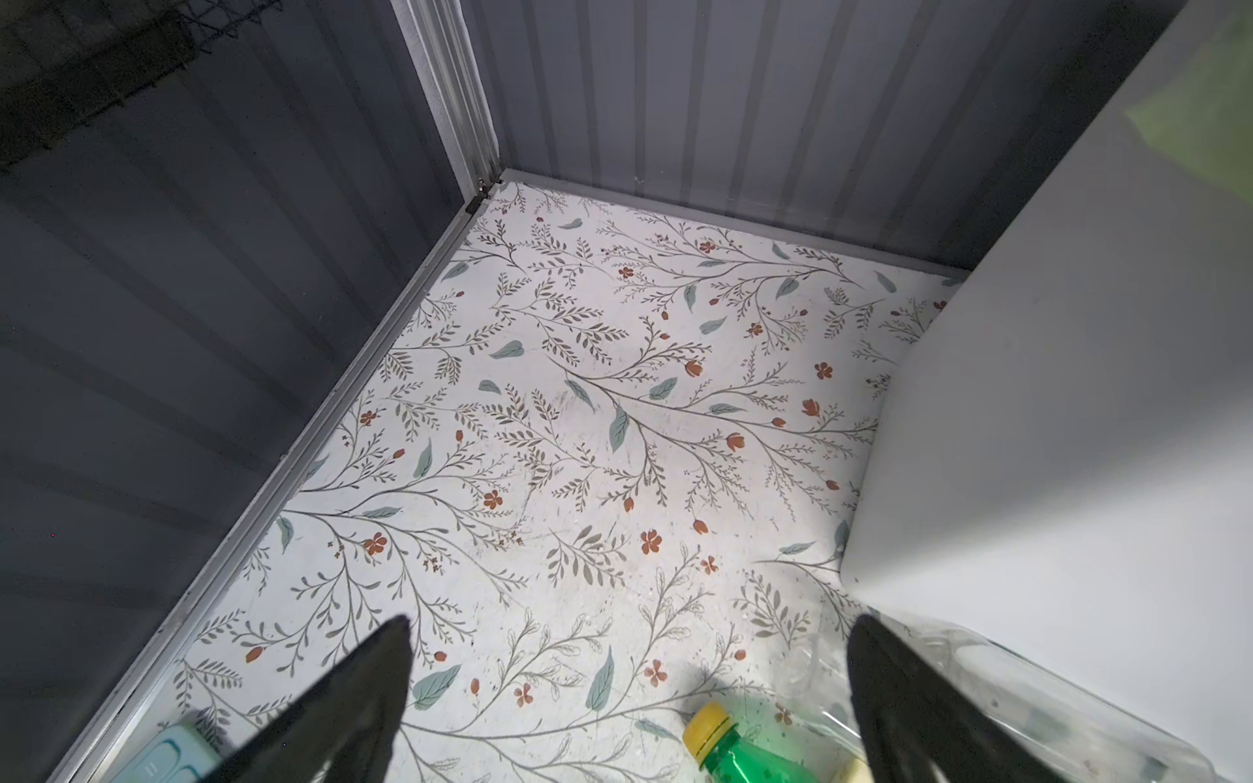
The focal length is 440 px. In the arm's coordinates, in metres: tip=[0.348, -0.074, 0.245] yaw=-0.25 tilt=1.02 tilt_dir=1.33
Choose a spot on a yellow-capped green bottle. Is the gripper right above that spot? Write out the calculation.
Yellow-capped green bottle: pixel (707, 727)
Where the gripper would land: (628, 671)
Error right in the image ≈ 0.046 m
Error up in the image ≈ -0.026 m
Image right, in the arm's axes = (cos(yaw), sin(yaw)) = (cos(-0.25), sin(-0.25)) = (0.969, -0.247)
Image up, in the arm's axes = (-sin(yaw), cos(yaw)) = (0.247, 0.969)
Move = error right · image right + error up · image up = 0.046 · (0.969, -0.247) + (-0.026) · (0.247, 0.969) = (0.038, -0.037) m
Target = tip + move = (0.348, -0.074) + (0.038, -0.037) = (0.386, -0.111) m
Distance to move = √(0.038² + (-0.037)²) = 0.053 m
Lined up (within 0.02 m)? 0.053 ≥ 0.02, so no
